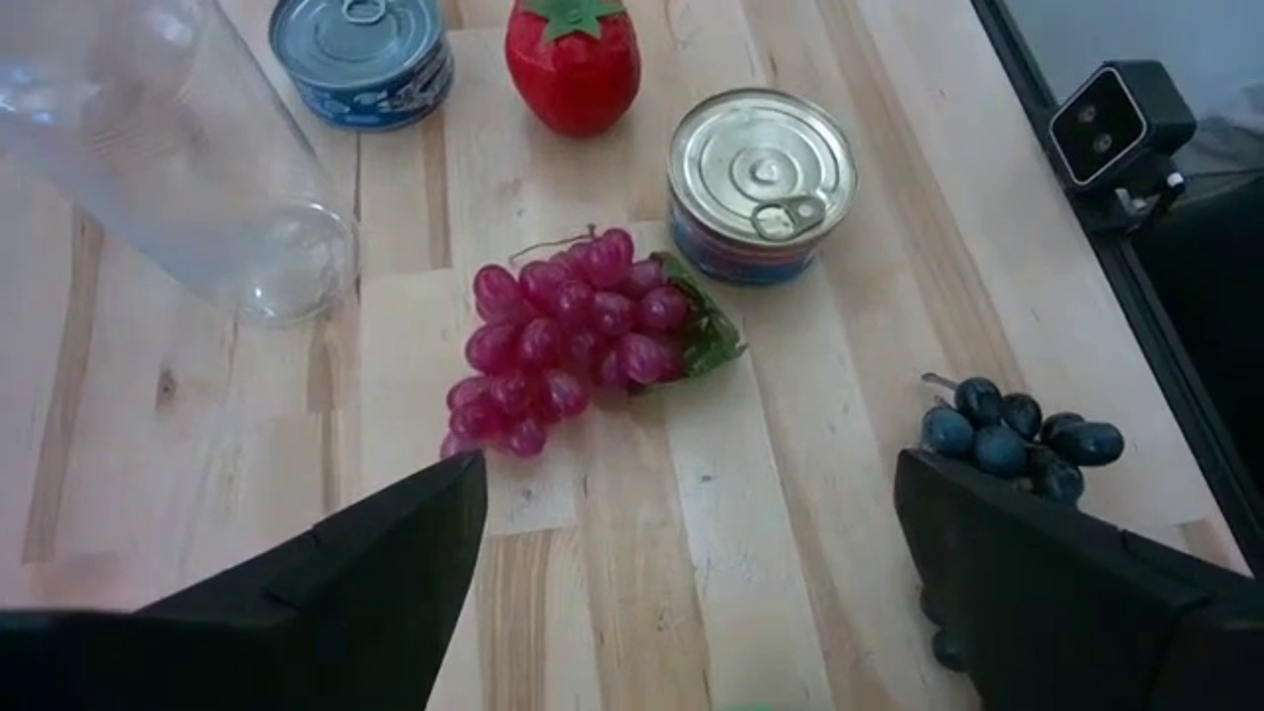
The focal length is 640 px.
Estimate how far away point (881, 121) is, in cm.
34.8
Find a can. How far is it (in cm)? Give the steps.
Position in the image: (761, 166)
Edges: (763, 89), (763, 283)
Apparent size = 283 - 89 = 194 px
Actual size: about 9.1 cm
Depth = focal length * actual size / apparent size = 640 * 9.1 / 194 = 30.0 cm
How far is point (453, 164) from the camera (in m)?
0.327
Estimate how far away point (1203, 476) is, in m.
0.279
